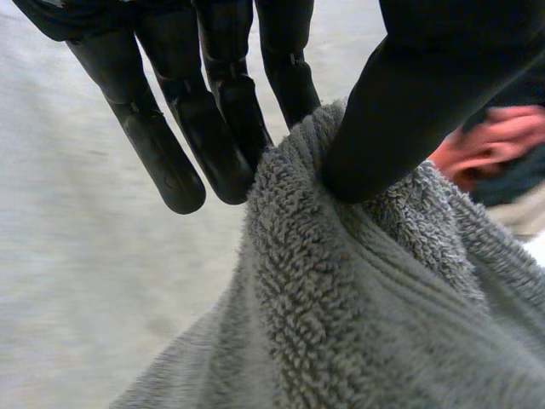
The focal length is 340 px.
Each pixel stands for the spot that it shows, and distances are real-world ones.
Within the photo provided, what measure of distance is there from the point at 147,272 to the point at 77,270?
11.0cm

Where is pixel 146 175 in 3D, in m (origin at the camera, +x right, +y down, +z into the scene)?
(-0.235, -0.058, 0.620)

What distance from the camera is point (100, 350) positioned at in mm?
532

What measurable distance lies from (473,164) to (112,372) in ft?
2.082

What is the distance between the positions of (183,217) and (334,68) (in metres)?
0.608

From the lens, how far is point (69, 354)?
51.1 centimetres

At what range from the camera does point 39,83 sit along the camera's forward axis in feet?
1.830

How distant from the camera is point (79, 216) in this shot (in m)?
0.552

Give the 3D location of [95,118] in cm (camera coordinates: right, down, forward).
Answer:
(-31.7, -16.0, 59.3)

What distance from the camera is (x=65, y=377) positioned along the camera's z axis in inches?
19.79

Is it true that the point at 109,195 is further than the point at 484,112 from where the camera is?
Yes

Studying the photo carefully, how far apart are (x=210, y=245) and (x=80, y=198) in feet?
0.795

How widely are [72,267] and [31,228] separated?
0.277 ft

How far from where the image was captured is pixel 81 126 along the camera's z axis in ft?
1.896

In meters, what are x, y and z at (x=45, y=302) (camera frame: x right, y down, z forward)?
(-0.349, 0.147, 0.507)

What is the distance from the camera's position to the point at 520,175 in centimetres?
46.6

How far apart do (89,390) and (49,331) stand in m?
0.112

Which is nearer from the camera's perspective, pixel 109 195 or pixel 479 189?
pixel 479 189

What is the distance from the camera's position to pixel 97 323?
537mm

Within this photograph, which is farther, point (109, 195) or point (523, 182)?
point (109, 195)

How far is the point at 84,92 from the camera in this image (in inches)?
23.25
